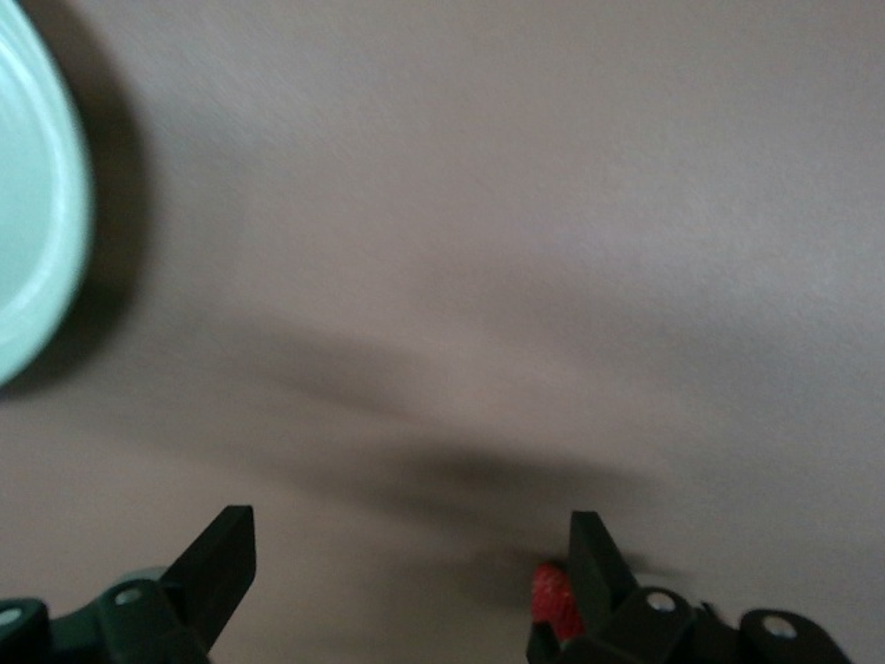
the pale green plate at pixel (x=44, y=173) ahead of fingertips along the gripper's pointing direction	5.8 cm
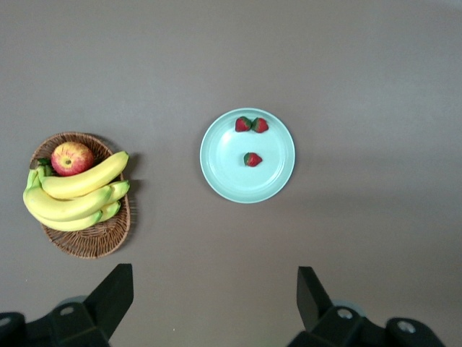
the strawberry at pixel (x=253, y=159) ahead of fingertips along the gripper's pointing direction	42.3 cm
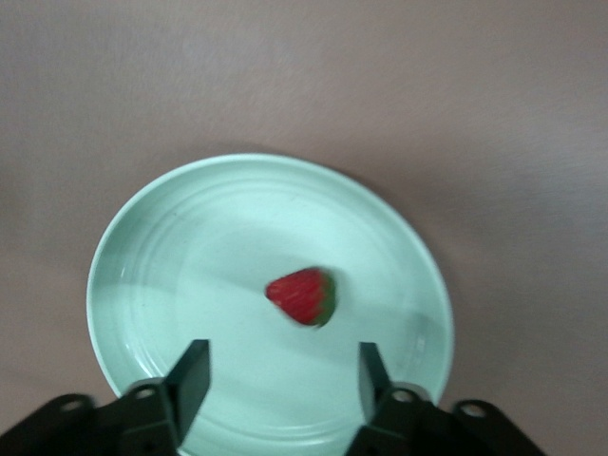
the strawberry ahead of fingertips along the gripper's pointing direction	3.4 cm
